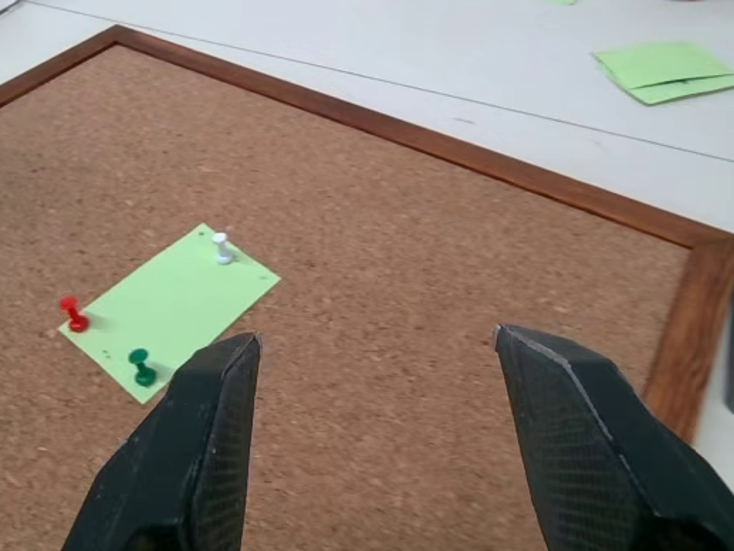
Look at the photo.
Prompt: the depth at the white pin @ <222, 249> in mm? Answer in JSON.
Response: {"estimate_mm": 229}

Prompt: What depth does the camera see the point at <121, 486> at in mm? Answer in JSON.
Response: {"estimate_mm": 61}

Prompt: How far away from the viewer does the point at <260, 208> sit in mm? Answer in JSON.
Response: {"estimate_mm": 258}

